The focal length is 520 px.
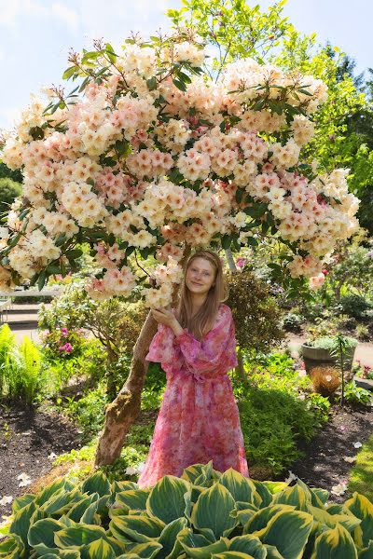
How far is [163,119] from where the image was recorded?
2871 mm

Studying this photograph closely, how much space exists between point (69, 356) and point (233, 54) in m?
4.57

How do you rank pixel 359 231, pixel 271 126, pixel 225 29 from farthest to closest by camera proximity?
pixel 359 231 > pixel 225 29 > pixel 271 126

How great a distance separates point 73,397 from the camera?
18.4 ft

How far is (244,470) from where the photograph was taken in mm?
3139

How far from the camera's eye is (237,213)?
9.46 feet

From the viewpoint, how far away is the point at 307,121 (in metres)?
3.06

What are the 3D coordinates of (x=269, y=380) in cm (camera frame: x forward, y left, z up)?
(591, -94, -116)

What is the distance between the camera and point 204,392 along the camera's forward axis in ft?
9.93

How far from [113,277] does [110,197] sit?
0.41m

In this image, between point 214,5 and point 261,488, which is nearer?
point 261,488

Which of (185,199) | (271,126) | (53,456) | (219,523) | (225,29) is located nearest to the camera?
(219,523)

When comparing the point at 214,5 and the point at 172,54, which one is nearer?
the point at 172,54

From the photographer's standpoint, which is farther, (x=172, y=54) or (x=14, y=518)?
(x=172, y=54)

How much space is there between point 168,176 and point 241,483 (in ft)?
5.66

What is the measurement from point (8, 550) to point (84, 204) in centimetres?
150

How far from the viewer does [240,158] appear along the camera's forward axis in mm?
2896

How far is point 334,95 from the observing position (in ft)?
28.2

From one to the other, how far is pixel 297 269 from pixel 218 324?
0.59m

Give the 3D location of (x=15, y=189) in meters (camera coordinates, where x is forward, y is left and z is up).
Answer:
(21.86, 7.24, 3.81)

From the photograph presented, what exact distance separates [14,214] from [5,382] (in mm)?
3244

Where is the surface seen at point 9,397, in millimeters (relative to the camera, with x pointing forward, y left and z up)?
(5520, 1887, -1260)

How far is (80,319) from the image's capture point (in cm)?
587
